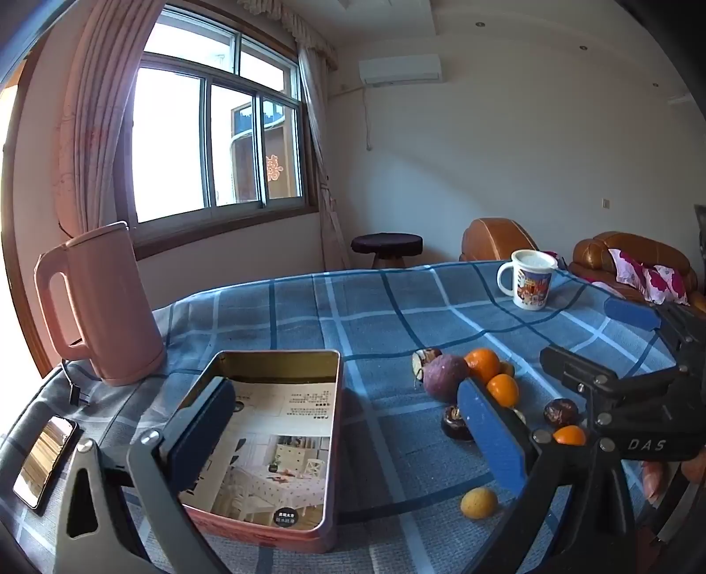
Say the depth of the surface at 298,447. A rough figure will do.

around 0.2 meters

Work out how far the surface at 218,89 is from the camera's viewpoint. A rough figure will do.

around 1.2 meters

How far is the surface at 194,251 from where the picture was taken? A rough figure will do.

around 1.2 meters

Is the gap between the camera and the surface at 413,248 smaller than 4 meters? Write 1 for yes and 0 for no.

1

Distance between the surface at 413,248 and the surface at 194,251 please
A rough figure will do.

around 1.6 meters

